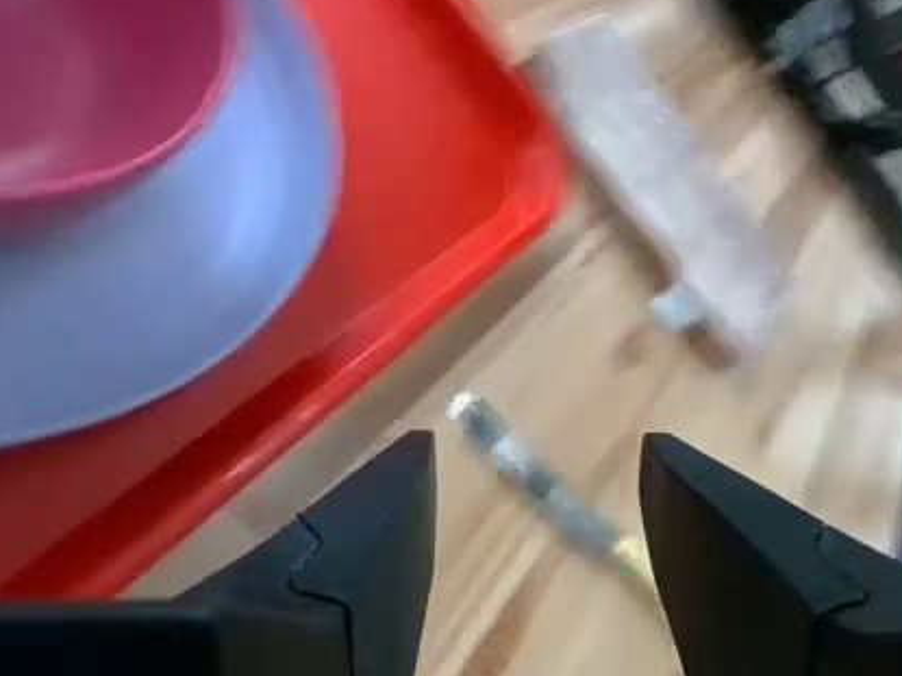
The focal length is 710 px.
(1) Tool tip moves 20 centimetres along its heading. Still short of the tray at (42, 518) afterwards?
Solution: Nope
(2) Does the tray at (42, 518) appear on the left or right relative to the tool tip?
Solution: Left
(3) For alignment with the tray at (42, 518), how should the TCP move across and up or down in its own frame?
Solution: Left: 14.5 centimetres, then down: 6.6 centimetres
